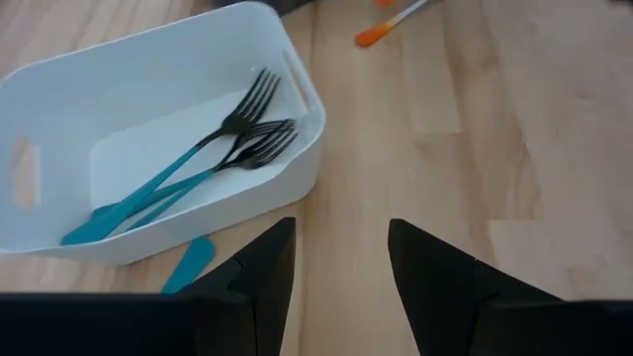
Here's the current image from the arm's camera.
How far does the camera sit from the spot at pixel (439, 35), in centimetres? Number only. 32.6
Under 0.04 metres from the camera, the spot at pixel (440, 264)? no
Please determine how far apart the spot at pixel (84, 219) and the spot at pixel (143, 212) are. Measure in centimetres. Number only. 4.4
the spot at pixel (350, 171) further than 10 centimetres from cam yes
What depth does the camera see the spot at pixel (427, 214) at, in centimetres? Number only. 24.4
